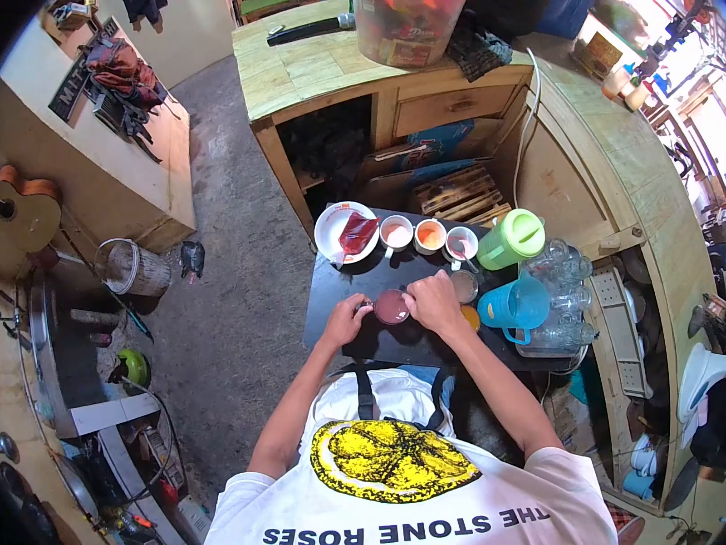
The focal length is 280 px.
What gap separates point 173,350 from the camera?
1.334 m

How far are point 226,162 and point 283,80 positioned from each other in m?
1.354

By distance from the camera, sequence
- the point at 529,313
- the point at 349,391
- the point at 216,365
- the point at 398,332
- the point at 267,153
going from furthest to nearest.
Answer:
the point at 216,365 → the point at 398,332 → the point at 267,153 → the point at 529,313 → the point at 349,391

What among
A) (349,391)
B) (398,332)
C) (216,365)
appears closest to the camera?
(349,391)

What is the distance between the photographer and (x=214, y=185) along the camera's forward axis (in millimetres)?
1564

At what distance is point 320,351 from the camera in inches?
20.71

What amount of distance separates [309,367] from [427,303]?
0.247 meters

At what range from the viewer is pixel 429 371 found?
646mm

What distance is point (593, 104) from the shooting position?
0.496m

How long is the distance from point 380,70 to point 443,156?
0.494m

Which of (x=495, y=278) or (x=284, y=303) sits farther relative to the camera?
(x=284, y=303)

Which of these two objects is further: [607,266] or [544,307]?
[607,266]

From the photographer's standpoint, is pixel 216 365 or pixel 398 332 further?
pixel 216 365

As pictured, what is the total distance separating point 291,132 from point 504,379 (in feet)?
2.313

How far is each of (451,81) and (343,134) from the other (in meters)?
0.313

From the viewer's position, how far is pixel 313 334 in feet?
2.204

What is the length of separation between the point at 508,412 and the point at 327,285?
511 mm

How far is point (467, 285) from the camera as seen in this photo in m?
0.620

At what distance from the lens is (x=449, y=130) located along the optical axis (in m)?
0.766

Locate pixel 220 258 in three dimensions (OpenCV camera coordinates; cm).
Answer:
(-81.3, -7.8, 144.7)

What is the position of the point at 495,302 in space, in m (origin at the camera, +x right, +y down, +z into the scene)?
(0.300, 0.068, 0.580)

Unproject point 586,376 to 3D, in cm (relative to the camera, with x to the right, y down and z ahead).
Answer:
(114.4, 54.1, 102.6)

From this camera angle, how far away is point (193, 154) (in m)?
1.601
